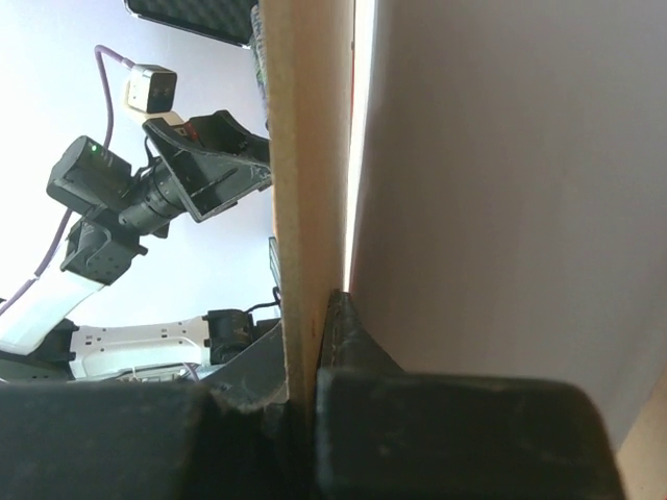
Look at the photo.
Question: Which is the more distant of the point at (241, 245) and the point at (623, 370)? Tell me briefly.
Answer: It's the point at (241, 245).

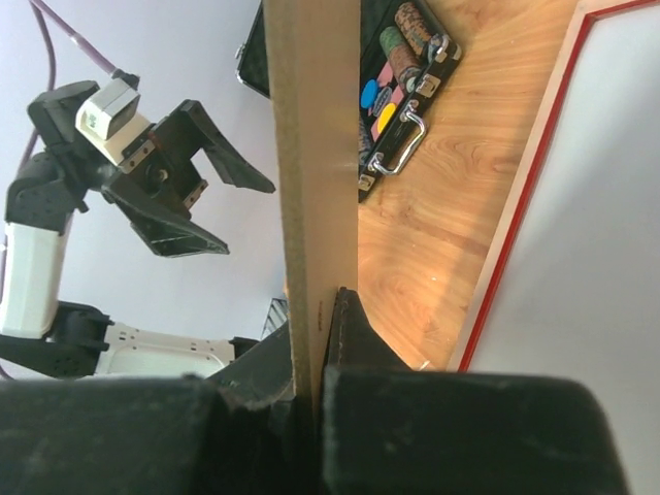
Question: Which is the more distant of the point at (463, 237) and the point at (91, 253)? Tell me briefly.
Answer: It's the point at (91, 253).

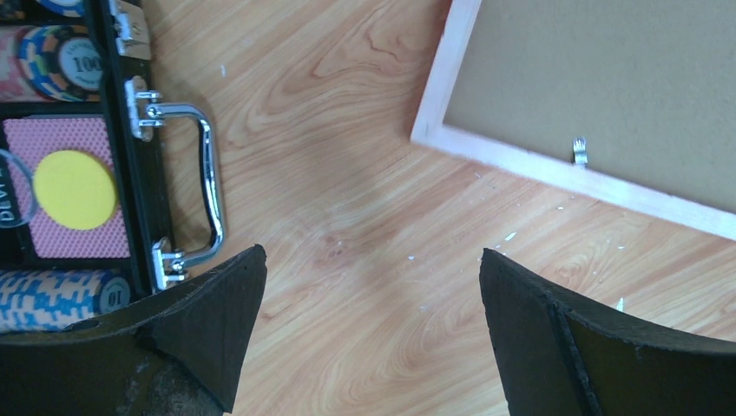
Question: Which is the more distant of the point at (147, 128) and the point at (630, 289)? Tell me briefly.
Answer: It's the point at (630, 289).

